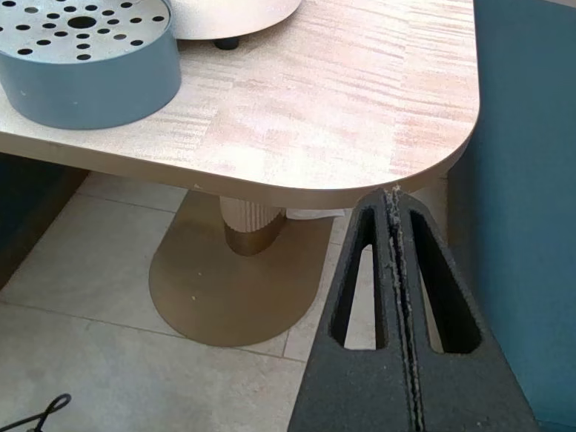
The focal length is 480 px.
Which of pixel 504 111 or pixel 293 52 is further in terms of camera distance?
pixel 504 111

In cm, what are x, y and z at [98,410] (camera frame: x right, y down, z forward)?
(-35.0, 36.3, 92.0)

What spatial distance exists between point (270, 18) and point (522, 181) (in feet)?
1.710

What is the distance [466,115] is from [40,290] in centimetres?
101.6

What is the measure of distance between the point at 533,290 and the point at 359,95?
1.304 feet

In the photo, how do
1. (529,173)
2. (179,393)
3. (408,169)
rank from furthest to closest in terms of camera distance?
(179,393) → (529,173) → (408,169)

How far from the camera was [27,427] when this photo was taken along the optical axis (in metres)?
0.900

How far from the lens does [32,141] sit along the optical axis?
0.324 metres

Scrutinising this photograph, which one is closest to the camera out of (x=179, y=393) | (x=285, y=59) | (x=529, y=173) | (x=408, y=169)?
(x=408, y=169)

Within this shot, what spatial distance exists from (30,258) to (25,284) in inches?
2.72

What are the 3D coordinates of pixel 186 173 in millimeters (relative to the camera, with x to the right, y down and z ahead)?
(-66, -28, 323)

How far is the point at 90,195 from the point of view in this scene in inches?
49.66

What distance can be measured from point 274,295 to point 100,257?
0.409 meters

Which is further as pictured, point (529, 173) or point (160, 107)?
point (529, 173)

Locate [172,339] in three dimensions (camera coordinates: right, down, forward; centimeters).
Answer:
(-23.6, 25.6, 100.8)

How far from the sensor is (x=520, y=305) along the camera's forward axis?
580 millimetres

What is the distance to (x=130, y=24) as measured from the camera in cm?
33.3

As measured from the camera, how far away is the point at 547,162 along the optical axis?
0.757m

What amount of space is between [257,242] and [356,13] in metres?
0.747

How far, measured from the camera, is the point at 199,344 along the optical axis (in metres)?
1.001

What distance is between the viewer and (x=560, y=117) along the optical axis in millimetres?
841

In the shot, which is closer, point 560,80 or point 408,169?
point 408,169

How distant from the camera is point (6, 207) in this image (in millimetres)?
1009
